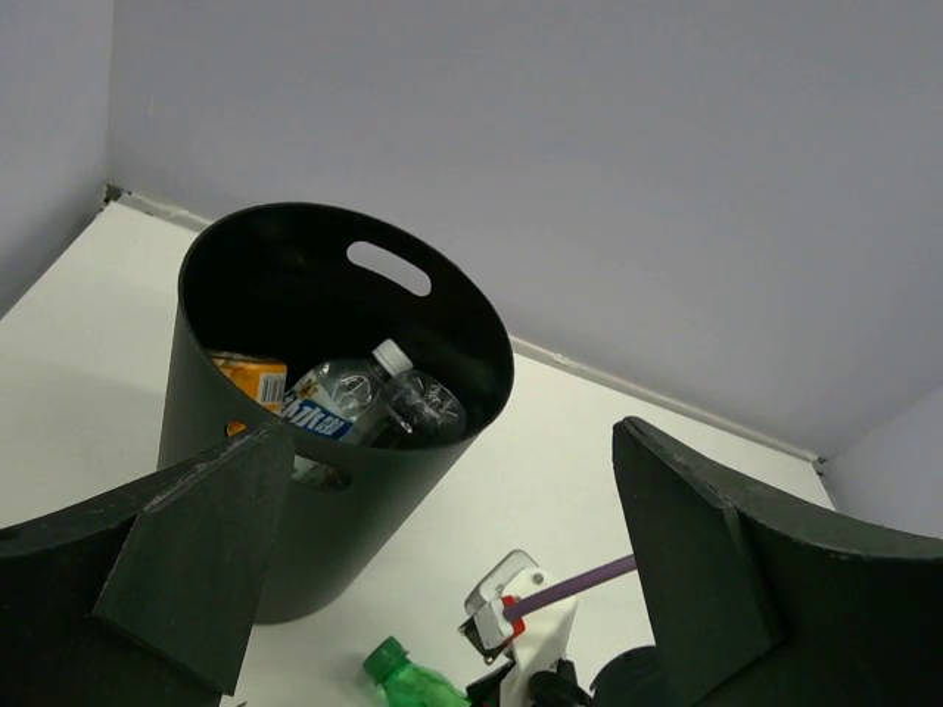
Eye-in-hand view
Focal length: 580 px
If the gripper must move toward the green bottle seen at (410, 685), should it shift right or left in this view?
Left
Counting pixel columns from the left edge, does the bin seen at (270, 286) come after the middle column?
No
